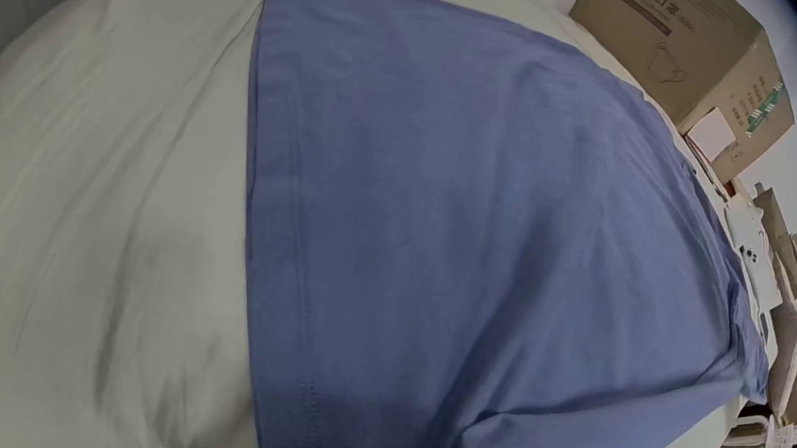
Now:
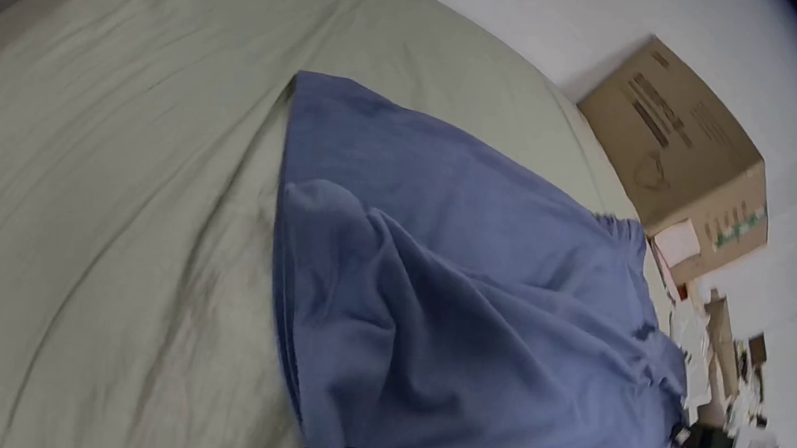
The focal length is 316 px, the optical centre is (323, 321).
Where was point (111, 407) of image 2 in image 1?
[68, 422]
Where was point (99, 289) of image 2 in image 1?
[49, 306]
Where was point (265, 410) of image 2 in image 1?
[219, 402]
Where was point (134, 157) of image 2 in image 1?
[73, 173]
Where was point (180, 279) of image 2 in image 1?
[117, 274]
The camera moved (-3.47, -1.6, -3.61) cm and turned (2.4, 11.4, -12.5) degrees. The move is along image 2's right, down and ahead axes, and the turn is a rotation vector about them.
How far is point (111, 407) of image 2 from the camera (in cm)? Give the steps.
In image 1: (68, 422)
Lens distortion: too large to triangulate
Depth by eye: about 10.4 cm
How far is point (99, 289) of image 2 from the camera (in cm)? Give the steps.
In image 1: (49, 306)
Lens distortion: too large to triangulate
Depth by eye: about 11.4 cm
